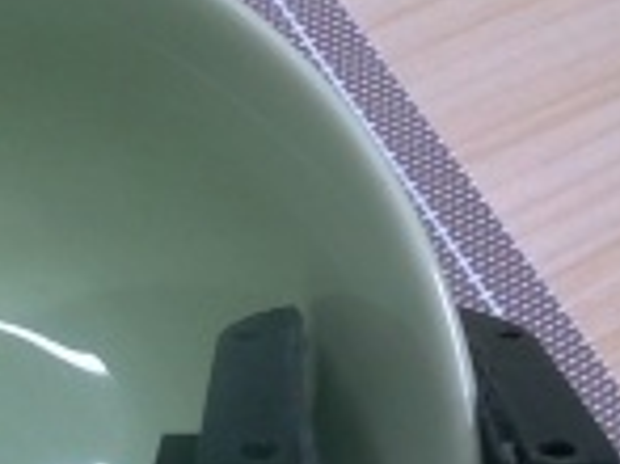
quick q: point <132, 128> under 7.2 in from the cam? Yep
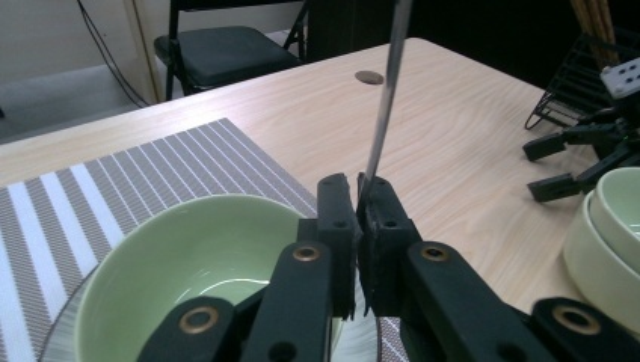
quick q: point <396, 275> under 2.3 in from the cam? Nope
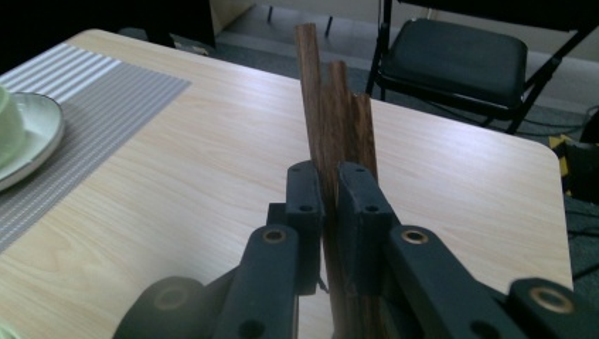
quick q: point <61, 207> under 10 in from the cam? Nope
